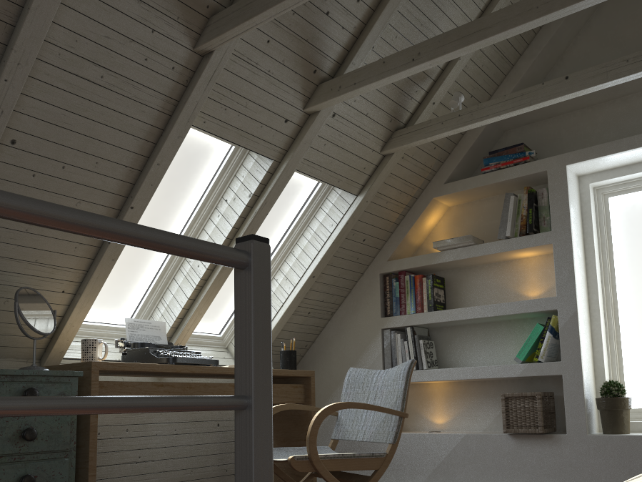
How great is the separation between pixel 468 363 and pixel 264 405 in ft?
9.70

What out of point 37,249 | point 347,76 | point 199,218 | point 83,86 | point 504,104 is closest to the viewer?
point 83,86

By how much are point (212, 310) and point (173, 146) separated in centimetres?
138

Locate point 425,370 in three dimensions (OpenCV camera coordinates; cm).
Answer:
(58, 72, 343)

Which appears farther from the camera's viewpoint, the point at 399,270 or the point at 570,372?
the point at 399,270

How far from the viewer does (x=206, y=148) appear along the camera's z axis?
2.94m

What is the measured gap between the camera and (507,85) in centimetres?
347

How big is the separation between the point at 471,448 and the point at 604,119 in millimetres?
1836

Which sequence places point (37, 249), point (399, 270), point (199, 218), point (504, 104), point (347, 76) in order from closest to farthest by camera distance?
point (37, 249) < point (347, 76) < point (504, 104) < point (199, 218) < point (399, 270)

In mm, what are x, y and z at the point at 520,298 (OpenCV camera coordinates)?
(1089, 312, 3379)

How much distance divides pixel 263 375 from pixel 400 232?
9.98 feet

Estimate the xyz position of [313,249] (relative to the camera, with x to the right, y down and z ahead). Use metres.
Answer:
(-0.04, 0.05, 3.46)

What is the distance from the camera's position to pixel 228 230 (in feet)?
9.75

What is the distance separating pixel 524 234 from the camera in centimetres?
325

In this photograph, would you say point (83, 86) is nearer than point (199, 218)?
Yes

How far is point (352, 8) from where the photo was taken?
263cm

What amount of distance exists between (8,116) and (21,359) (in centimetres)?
113

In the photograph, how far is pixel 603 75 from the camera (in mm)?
2607

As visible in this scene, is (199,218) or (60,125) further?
(199,218)

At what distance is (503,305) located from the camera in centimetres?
322

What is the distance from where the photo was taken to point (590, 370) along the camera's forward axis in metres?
3.02

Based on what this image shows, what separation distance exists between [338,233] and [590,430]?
5.24 ft

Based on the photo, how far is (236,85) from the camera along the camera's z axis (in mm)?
2524
